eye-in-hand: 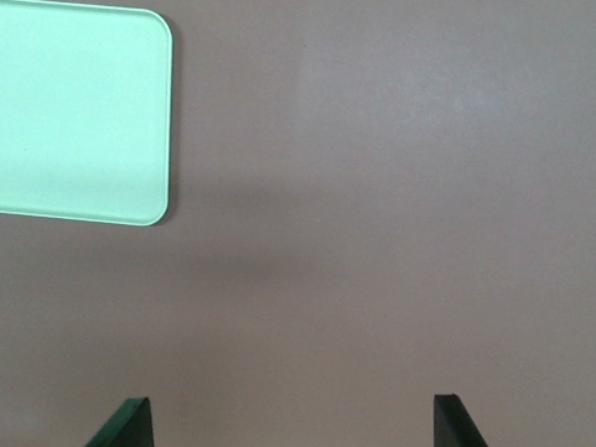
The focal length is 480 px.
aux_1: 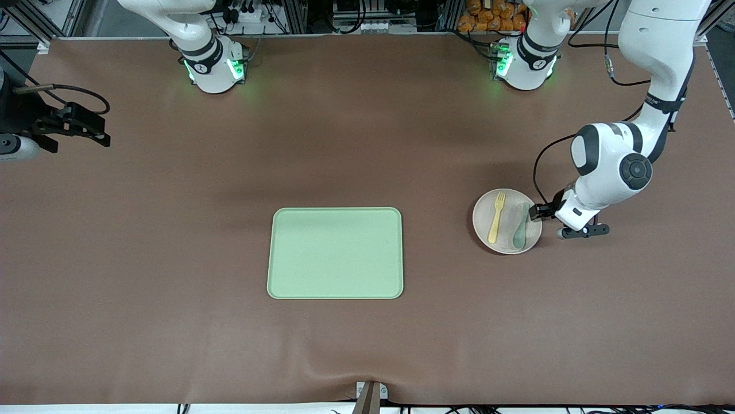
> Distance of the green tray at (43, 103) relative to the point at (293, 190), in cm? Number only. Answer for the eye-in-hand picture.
33.4
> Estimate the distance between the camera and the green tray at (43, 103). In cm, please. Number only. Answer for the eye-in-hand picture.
62.4
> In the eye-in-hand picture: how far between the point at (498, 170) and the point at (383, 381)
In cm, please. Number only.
32.2
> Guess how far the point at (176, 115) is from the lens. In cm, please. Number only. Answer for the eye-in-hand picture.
61.4
